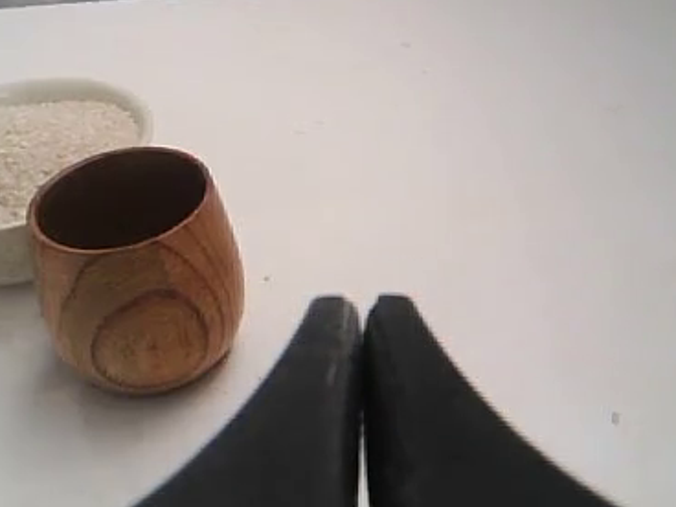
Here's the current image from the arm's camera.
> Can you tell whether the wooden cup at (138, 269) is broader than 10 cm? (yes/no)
No.
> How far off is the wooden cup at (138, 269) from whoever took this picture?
Approximately 30.9 cm.
